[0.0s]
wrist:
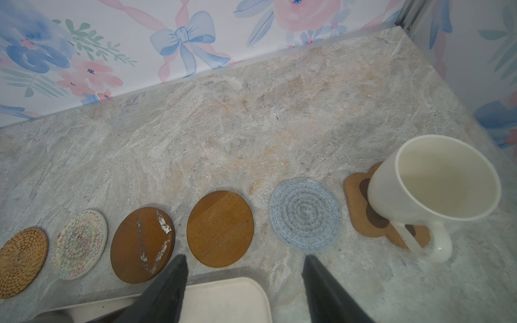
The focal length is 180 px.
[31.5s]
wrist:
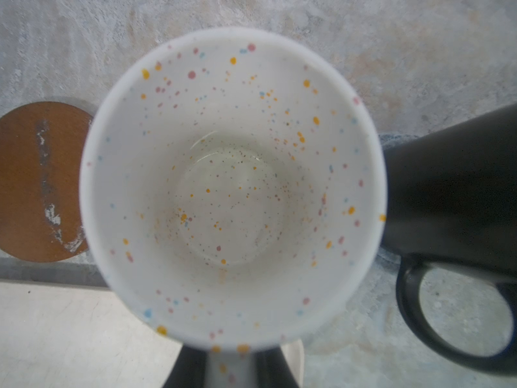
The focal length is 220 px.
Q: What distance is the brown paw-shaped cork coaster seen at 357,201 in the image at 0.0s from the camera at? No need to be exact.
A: 27 cm from the camera.
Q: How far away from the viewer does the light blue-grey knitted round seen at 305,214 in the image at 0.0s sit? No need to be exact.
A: Its depth is about 28 cm.
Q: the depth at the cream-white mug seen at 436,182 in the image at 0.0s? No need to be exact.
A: The camera is 22 cm from the cream-white mug seen at 436,182 in the image at 0.0s.
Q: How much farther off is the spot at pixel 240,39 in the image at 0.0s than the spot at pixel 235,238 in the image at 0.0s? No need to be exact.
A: 14 cm behind.
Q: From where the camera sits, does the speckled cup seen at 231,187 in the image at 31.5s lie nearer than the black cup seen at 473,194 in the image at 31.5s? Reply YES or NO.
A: NO
